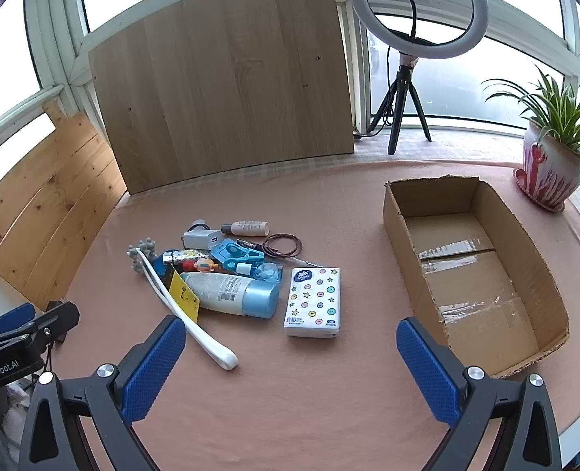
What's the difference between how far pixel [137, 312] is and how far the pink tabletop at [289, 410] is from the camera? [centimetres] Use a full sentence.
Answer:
Along the optical axis, pixel [137, 312] is offset behind the pink tabletop at [289, 410] by 10.2 cm.
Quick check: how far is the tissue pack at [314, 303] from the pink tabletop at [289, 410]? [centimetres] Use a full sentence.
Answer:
The 3D distance between the tissue pack at [314, 303] and the pink tabletop at [289, 410] comes to 11.1 cm.
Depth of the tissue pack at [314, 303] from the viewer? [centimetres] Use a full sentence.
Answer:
The depth at the tissue pack at [314, 303] is 24.2 cm.
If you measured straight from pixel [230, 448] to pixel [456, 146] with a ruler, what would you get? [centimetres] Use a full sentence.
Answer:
Pixel [456, 146] lies at a distance from pixel [230, 448] of about 70.1 cm.
